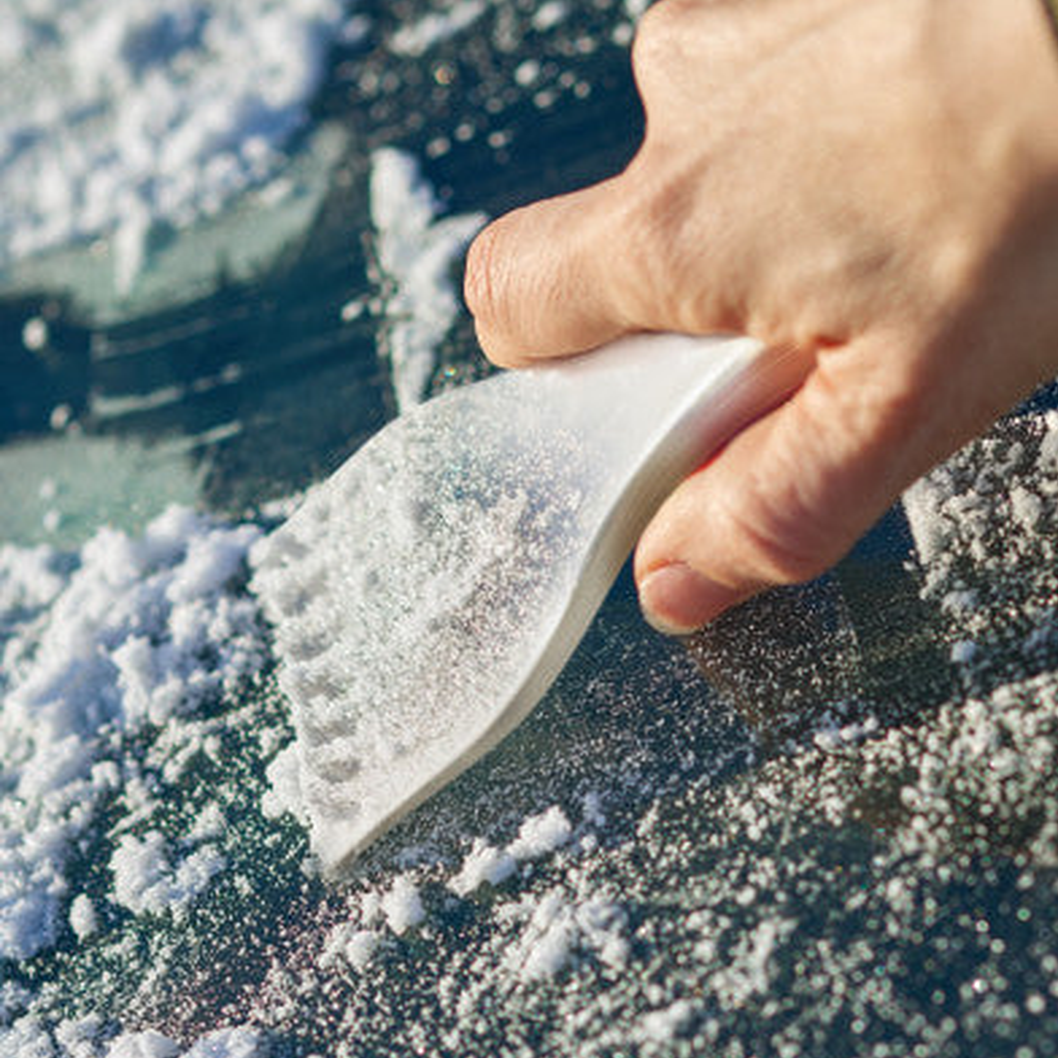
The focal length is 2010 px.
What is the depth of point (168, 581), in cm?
42.6
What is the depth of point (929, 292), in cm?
32.1
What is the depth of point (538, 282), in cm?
36.7
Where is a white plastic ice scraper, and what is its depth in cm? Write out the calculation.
Pixel: (481, 562)
Opposite edges: (303, 794), (686, 341)
Size in the image = √((686 − 303)² + (794 − 341)²) = 593 px
True size ≈ 11.0 cm
Distance = focal length × true size ÷ size in the image = 2010 × 11.0 ÷ 593 = 37.3 cm
